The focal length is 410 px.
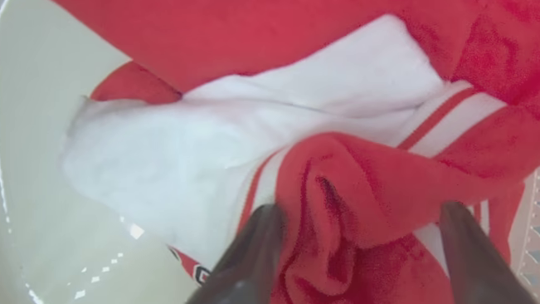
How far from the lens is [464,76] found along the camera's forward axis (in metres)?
0.14

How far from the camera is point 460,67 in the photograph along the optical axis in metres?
0.14

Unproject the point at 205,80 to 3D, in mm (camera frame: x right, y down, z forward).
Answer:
(-21, -24, 154)

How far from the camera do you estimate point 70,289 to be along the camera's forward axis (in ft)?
0.69

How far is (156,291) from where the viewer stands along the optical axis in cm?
21.1

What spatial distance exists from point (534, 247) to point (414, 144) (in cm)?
10.2

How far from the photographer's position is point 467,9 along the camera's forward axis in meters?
0.13

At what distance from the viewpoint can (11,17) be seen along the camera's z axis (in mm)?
198

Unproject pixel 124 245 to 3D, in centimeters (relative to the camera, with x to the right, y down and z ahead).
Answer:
(-6.7, 4.4, 20.9)

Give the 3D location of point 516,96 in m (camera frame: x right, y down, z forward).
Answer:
(0.091, -0.022, 0.140)

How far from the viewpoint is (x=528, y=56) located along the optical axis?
0.446ft

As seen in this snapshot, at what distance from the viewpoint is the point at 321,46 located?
0.469ft

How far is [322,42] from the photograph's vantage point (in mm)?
142
